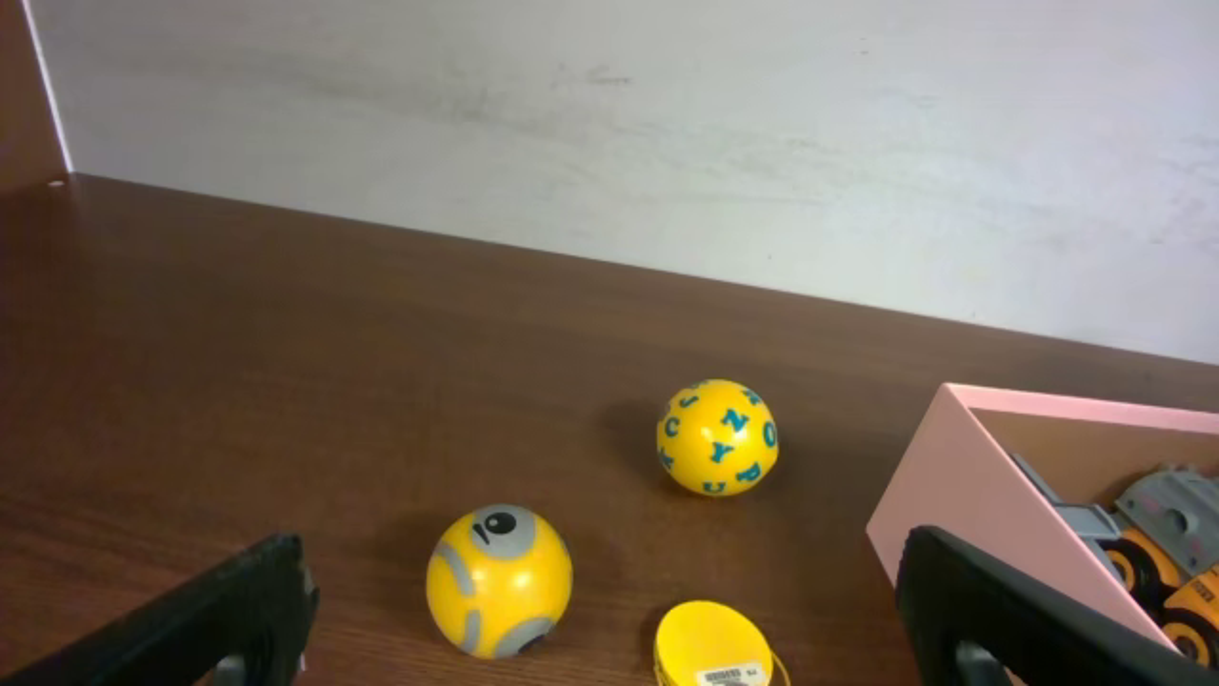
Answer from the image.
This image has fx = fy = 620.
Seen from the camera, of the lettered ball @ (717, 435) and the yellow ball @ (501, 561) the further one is the lettered ball.
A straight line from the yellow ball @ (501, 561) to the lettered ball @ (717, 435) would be 135 mm long.
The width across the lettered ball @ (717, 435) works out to 63 mm.
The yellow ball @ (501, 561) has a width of 56 mm.
